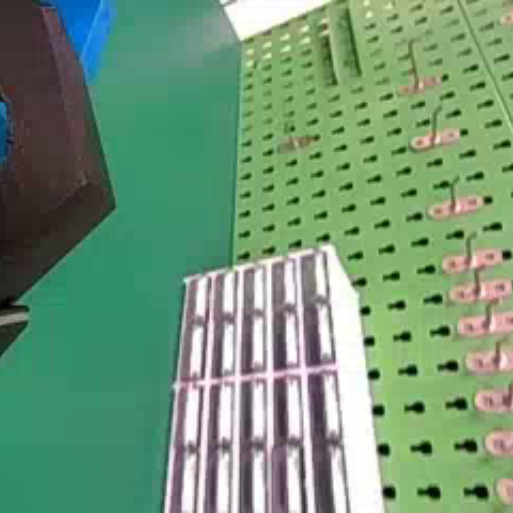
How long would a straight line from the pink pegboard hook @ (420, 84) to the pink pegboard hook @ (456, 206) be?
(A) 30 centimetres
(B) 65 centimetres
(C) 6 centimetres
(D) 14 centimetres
A
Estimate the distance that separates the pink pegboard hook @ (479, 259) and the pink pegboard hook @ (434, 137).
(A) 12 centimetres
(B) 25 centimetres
B
